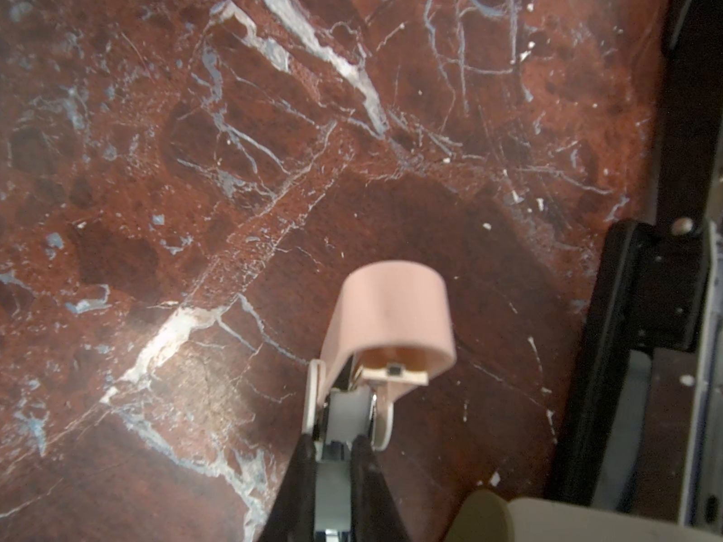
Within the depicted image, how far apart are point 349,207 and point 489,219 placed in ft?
0.196

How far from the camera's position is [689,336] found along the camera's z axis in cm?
11.5

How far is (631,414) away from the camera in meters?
0.131

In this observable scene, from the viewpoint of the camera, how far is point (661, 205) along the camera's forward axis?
0.133m

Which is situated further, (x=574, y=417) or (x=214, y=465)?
(x=574, y=417)

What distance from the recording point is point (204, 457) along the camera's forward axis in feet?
0.363

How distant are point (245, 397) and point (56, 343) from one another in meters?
0.072

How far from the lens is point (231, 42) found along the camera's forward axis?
118mm

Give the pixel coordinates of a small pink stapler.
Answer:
[395,319]

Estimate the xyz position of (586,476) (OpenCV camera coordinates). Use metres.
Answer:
(0.087, 0.076, 0.130)

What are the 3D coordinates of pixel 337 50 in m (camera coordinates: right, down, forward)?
(-0.011, -0.084, 0.126)

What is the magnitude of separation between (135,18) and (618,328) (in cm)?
22.2

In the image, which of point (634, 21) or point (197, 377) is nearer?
point (197, 377)

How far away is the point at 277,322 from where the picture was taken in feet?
0.386

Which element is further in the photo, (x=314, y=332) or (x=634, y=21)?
(x=634, y=21)

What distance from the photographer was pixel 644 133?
0.496 feet

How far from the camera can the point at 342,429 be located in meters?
0.099

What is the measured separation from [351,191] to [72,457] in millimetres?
141
